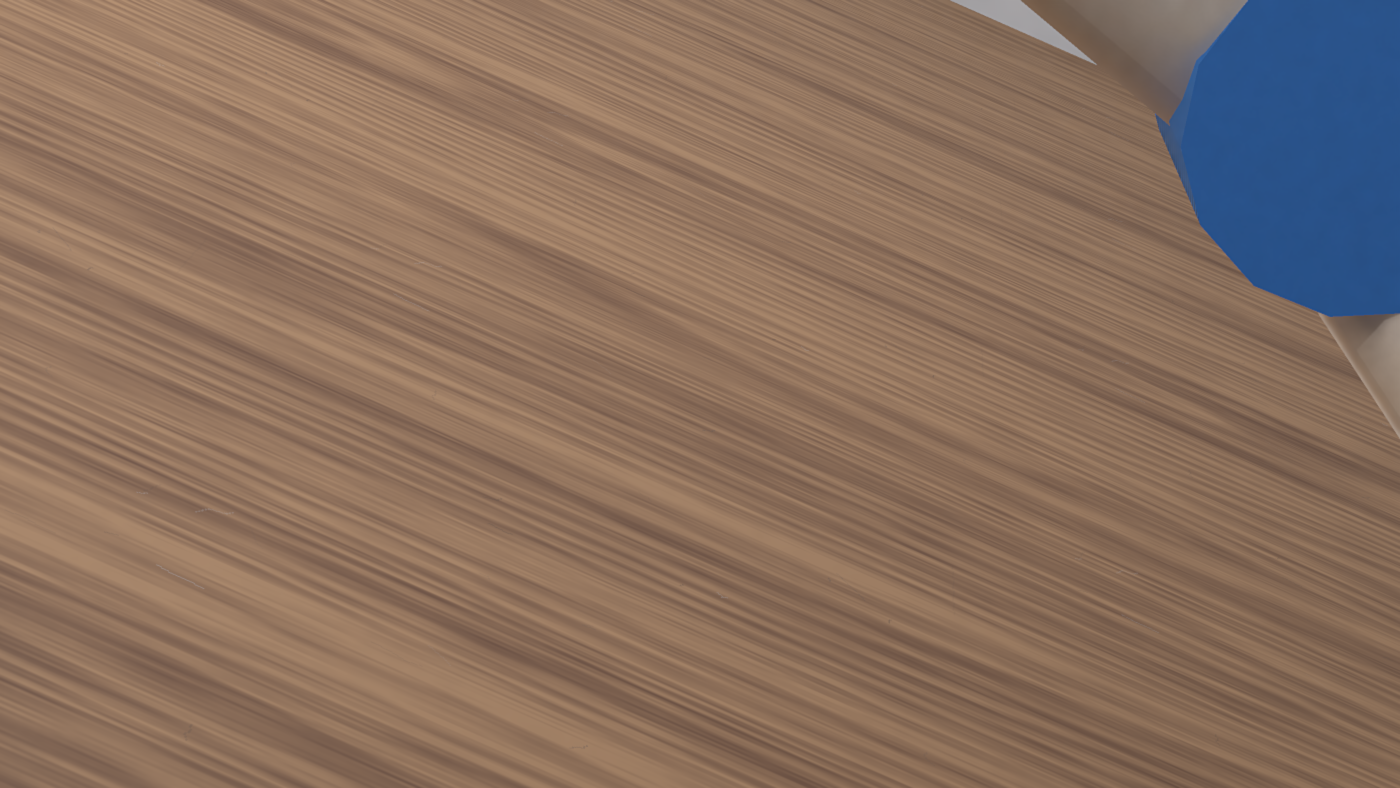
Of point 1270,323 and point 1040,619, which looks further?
point 1270,323

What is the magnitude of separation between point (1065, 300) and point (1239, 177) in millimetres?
1168

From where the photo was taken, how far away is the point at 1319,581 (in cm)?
138.2

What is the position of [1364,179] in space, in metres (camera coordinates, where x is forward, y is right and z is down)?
(0.505, 0.113, -0.036)

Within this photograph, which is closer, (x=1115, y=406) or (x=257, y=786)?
(x=257, y=786)

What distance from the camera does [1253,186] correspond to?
0.51 metres

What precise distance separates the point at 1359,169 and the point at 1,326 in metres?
0.64

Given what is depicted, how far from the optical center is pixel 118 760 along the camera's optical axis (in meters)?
0.80

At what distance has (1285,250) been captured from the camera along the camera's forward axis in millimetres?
510

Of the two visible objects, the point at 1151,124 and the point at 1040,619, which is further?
the point at 1151,124

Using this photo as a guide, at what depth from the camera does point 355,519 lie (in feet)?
3.31

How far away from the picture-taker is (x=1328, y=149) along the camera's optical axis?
19.84 inches

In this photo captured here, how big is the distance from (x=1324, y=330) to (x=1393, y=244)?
137.8 centimetres

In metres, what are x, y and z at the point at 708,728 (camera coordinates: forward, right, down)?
(0.971, 0.003, 0.109)

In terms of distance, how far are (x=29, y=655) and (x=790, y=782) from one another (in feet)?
0.84

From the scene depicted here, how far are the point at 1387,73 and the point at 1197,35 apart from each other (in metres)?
0.03

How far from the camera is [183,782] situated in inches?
31.77

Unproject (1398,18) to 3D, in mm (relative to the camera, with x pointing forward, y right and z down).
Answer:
(496, 116, -62)

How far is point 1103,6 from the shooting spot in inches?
19.62

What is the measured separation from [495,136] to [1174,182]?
2.402 feet

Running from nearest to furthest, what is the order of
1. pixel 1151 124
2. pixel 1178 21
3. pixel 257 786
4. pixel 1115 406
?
pixel 1178 21 < pixel 257 786 < pixel 1115 406 < pixel 1151 124

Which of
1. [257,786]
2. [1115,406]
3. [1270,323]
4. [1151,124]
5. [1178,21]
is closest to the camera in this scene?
[1178,21]

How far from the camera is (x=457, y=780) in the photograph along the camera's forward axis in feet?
2.86
